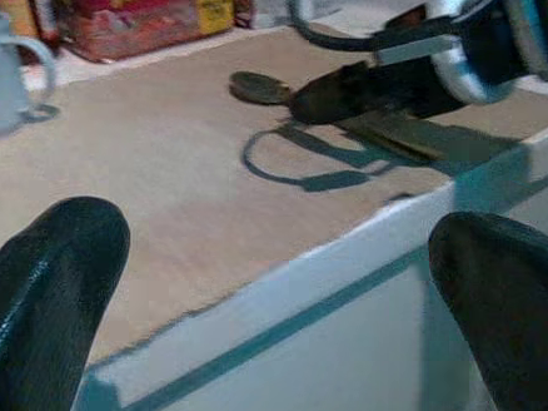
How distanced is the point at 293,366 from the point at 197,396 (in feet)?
0.22

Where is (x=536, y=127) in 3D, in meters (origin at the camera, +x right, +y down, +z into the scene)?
(0.174, -0.052, 0.349)

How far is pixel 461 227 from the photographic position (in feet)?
0.33

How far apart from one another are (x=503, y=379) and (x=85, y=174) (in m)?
0.28

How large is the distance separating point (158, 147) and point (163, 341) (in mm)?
166

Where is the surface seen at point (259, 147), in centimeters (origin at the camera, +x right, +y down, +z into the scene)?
(-1.0, -3.8, 33.5)

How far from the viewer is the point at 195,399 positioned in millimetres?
265

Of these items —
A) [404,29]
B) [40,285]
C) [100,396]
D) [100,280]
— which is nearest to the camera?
[40,285]

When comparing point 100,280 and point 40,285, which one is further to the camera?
point 100,280

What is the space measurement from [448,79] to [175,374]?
7.33 inches

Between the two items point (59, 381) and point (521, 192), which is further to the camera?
point (521, 192)

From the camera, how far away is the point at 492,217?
9.8cm

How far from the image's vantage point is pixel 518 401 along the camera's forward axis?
0.08m

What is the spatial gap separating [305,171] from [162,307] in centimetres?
13.1

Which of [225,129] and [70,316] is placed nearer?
[70,316]

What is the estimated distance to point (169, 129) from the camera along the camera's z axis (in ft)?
1.19

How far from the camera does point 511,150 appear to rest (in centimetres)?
32.5

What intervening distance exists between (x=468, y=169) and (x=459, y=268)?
0.740 ft

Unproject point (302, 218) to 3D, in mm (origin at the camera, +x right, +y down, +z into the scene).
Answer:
(14, 7, 269)

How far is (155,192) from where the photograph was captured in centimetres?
29.3

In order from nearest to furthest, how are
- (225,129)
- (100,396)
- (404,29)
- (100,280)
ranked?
(100,280) < (100,396) < (404,29) < (225,129)

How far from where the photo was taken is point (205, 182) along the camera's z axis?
0.986 feet

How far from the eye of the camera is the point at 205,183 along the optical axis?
0.982 ft
